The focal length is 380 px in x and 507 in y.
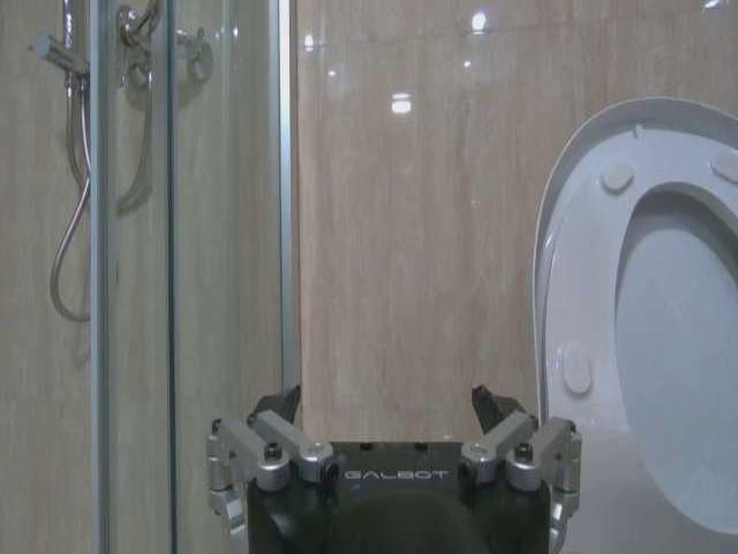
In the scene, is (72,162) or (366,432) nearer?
(366,432)

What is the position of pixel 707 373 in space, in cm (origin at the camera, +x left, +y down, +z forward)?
(-42.8, 8.7, 46.2)

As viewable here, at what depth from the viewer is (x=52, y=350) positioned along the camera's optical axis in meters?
0.873

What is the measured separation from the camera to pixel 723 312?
469mm

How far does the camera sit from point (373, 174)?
0.810 meters

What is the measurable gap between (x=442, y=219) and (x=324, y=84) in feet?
1.155

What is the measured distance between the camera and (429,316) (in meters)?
0.768

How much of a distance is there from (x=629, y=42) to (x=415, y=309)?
0.606 meters

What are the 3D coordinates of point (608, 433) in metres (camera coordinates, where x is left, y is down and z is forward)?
(-0.262, 0.125, 0.403)

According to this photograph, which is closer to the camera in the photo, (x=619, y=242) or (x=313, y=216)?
(x=619, y=242)

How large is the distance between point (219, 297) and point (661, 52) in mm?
925

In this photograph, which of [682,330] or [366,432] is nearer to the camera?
[682,330]

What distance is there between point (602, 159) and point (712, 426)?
0.932 ft

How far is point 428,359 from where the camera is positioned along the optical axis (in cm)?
76.1

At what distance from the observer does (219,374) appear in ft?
1.987

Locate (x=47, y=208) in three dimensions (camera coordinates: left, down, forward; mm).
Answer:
(773, -133, 891)

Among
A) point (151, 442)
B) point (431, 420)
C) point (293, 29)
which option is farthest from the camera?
point (293, 29)

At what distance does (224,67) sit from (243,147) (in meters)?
0.110

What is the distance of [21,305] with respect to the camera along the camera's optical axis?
889 mm

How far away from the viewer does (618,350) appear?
48.5 cm

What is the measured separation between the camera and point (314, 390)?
784 mm

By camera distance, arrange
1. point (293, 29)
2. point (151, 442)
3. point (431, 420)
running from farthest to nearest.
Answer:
point (293, 29) > point (431, 420) > point (151, 442)

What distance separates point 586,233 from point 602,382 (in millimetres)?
145
